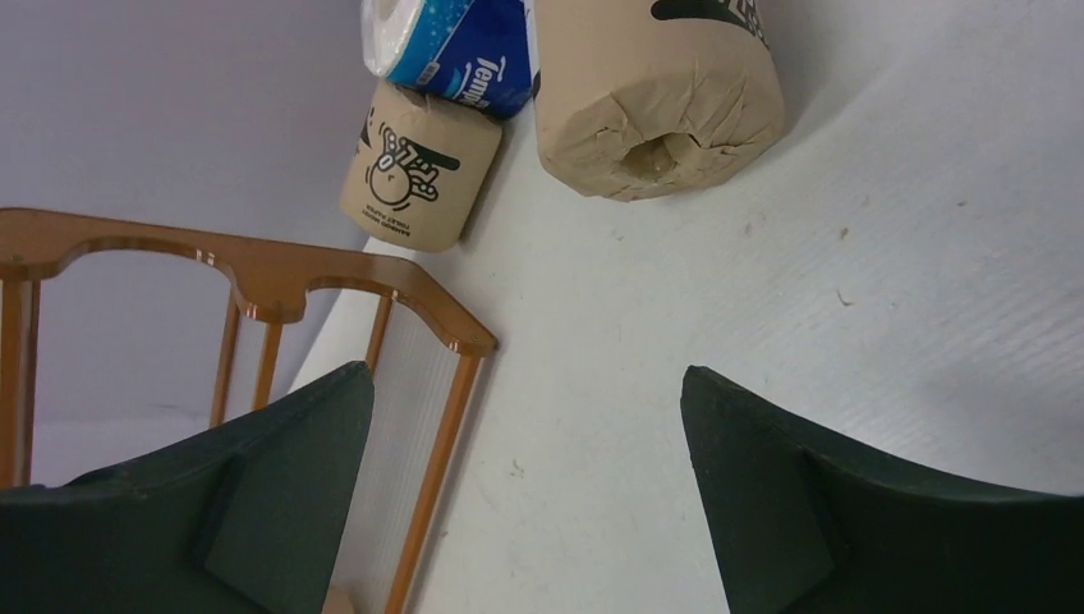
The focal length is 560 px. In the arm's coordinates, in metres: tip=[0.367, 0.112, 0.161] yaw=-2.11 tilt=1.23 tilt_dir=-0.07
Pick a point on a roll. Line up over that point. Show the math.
Roll: pixel (660, 114)
Spot straight below the gripper: (805, 374)
Error right in the image ≈ -0.014 m
Error up in the image ≈ 0.103 m
Image right, in the arm's axes = (cos(yaw), sin(yaw)) = (cos(-2.11), sin(-2.11)) = (-0.513, -0.858)
Image up, in the arm's axes = (-sin(yaw), cos(yaw)) = (0.858, -0.513)
Move = error right · image right + error up · image up = -0.014 · (-0.513, -0.858) + 0.103 · (0.858, -0.513) = (0.096, -0.041) m
Target = tip + move = (0.367, 0.112) + (0.096, -0.041) = (0.463, 0.071) m
Length of the move = √(0.096² + (-0.041)²) = 0.104 m
Lined up before moving (within 0.02 m)? 0.104 ≥ 0.02, so no
